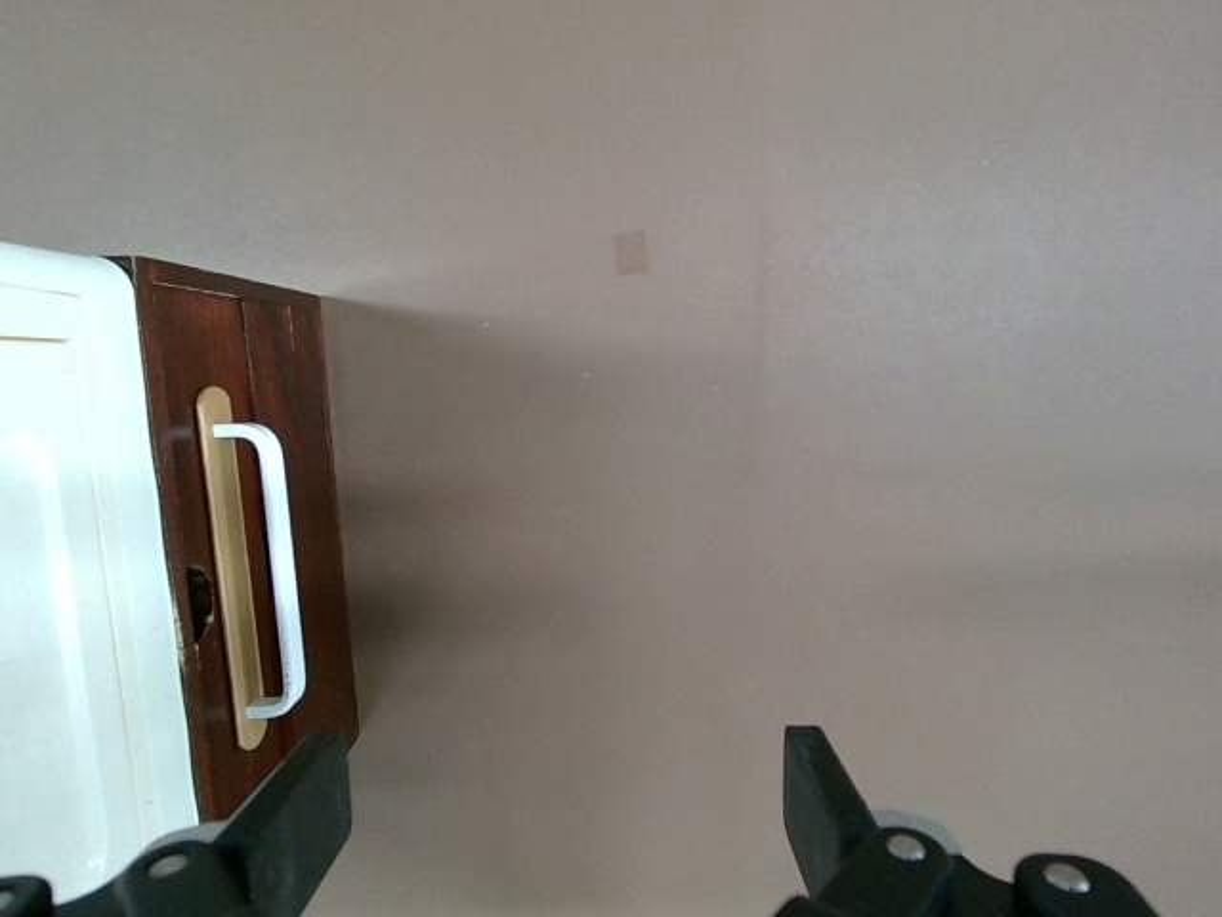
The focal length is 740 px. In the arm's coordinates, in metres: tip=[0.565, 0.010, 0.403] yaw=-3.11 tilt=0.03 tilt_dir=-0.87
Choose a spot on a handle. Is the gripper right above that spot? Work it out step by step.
Handle: at (285, 570)
Going straight down, the gripper lands at: (607, 462)
Offset right in the picture ~ -0.178 m
Offset up in the picture ~ -0.038 m
Picture right, in the arm's axes = (cos(yaw), sin(yaw)) = (cos(-3.11), sin(-3.11)) = (-1.000, -0.032)
Picture up, in the arm's axes = (-sin(yaw), cos(yaw)) = (0.032, -1.000)
Move = offset right * picture right + offset up * picture up = -0.178 * (-1.000, -0.032) + (-0.038) * (0.032, -1.000) = (0.177, 0.044) m
Goal = tip + move = (0.565, 0.010) + (0.177, 0.044) = (0.742, 0.054) m
Distance to move = sqrt(0.177**2 + 0.044**2) = 0.182 m
Lined up (within 0.02 m)? 0.182 >= 0.02, so no
